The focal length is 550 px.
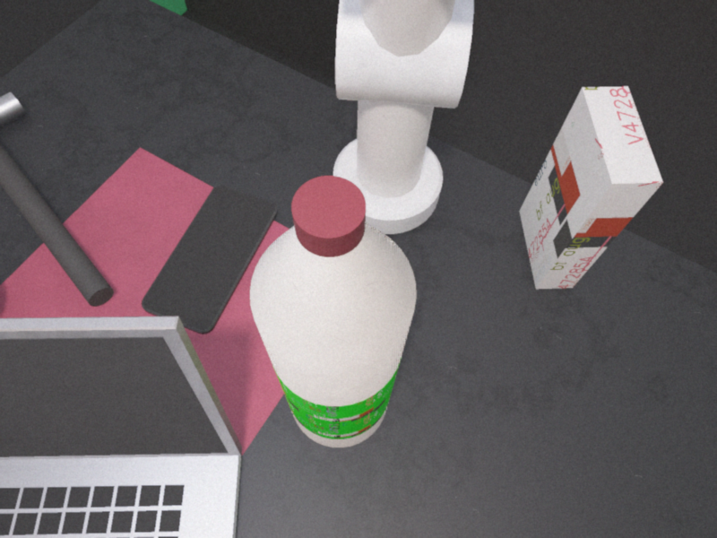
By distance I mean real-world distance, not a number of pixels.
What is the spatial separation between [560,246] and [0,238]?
0.556 meters

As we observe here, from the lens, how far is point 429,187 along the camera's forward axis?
56.1cm

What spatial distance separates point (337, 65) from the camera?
1.305ft

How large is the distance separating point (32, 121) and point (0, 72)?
112.9 centimetres

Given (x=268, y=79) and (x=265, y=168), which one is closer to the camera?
(x=265, y=168)

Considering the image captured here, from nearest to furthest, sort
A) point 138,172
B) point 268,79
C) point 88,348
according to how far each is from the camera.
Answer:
point 88,348
point 138,172
point 268,79

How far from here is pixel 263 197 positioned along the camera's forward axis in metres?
0.594

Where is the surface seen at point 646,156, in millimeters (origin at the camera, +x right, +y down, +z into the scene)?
(212, -83, 401)

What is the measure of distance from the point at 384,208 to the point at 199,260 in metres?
0.194

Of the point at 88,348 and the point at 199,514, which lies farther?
the point at 199,514

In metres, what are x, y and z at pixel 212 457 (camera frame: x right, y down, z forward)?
(-0.122, 0.159, 0.458)

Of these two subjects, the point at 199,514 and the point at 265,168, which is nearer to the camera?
the point at 199,514

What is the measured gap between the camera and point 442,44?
386 millimetres

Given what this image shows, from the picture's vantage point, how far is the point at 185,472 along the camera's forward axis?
453 mm

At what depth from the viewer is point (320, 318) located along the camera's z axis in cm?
25.1

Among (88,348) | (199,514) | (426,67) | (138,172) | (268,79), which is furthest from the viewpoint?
(268,79)

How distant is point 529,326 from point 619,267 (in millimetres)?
122

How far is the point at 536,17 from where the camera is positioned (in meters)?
1.652

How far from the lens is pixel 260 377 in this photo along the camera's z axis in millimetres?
502

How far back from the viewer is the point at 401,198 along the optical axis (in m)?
0.554

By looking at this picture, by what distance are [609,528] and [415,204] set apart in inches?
13.09

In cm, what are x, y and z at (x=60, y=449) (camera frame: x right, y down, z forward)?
(-23.8, 14.4, 43.6)

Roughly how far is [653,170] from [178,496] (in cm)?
44.4
